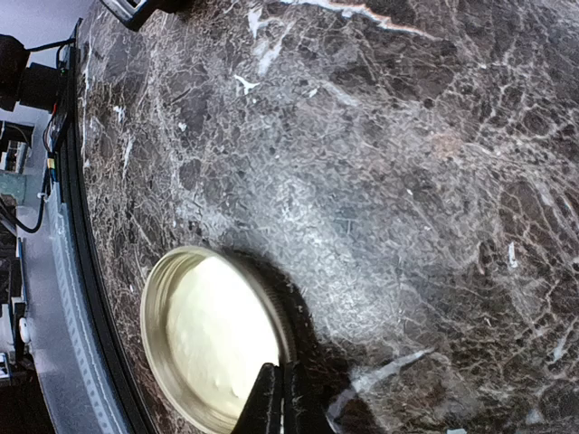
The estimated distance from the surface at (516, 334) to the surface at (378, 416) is 5.1 centimetres.
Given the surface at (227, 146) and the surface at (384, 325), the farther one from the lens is the surface at (227, 146).
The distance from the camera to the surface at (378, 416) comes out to 8.4 centimetres.
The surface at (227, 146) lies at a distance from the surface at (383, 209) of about 7.4 centimetres.
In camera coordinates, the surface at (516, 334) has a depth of 6.3 centimetres.
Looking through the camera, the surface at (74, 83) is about 32.7 centimetres away.
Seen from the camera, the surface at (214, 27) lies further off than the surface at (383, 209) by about 5.7 centimetres.
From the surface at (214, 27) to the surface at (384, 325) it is 16.5 centimetres.
